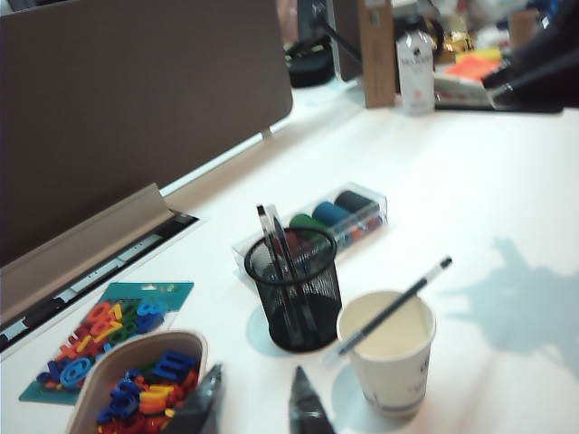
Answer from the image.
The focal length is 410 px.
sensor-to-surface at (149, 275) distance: 575 mm.
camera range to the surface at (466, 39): 1123 mm.
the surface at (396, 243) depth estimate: 526 mm.
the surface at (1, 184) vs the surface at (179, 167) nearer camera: The surface at (1, 184).
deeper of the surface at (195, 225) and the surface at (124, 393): The surface at (195, 225).
